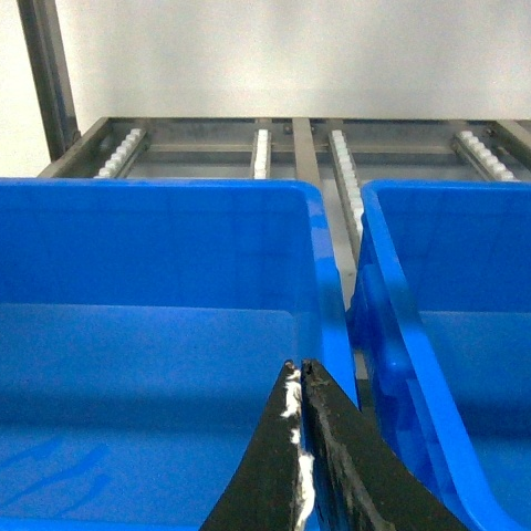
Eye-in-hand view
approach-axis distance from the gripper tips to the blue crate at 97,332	31 cm.
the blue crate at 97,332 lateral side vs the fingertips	Left.
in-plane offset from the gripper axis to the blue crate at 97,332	Left 18 cm, then down 23 cm.
